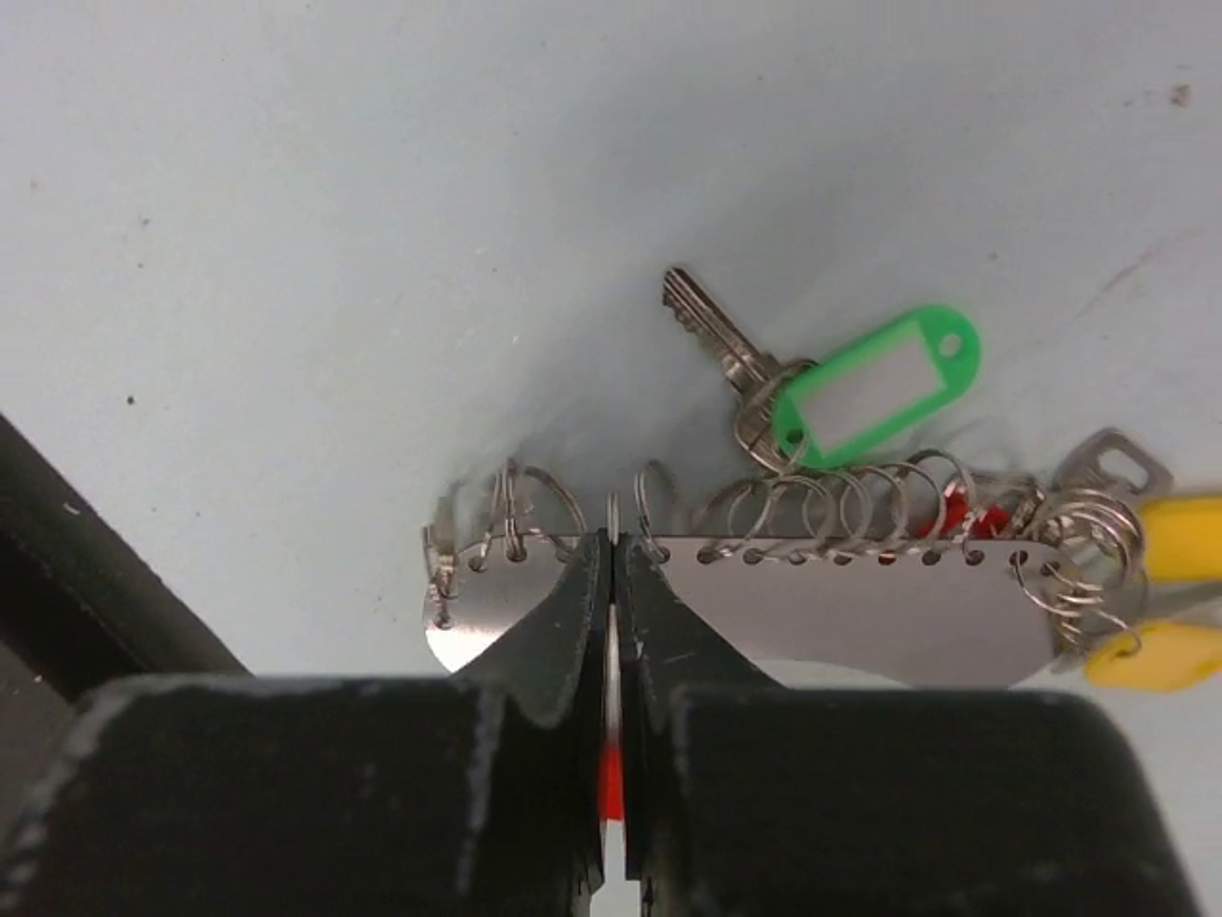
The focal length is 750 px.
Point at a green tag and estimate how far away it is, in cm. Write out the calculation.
Location: (902, 373)
Edges: (780, 445), (975, 331)
Span in the image = sqrt((975 - 780)**2 + (445 - 331)**2) = 226 px
True span ~ 4.9 cm
Depth = focal length * true span / span in the image = 750 * 4.9 / 226 = 16.3 cm
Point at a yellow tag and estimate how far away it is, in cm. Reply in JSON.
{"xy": [1177, 658], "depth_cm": 18.2}
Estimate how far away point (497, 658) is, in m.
0.086
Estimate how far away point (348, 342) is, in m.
0.165
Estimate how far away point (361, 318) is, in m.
0.163
